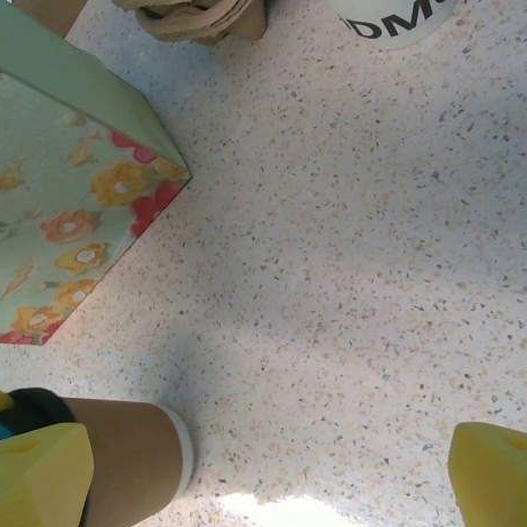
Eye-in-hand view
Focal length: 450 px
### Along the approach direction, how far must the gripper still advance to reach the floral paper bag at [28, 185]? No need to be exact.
Something like 8 inches.

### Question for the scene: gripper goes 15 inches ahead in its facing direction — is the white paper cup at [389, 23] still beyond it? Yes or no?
No

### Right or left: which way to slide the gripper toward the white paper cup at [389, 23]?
The white paper cup at [389, 23]? right.

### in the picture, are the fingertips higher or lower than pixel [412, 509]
In the picture, the fingertips appear higher than pixel [412, 509].

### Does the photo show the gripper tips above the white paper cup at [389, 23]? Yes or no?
No.

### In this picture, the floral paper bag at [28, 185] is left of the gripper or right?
Left, I think.

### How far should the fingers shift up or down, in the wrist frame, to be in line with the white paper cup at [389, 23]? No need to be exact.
Move 4 inches up.

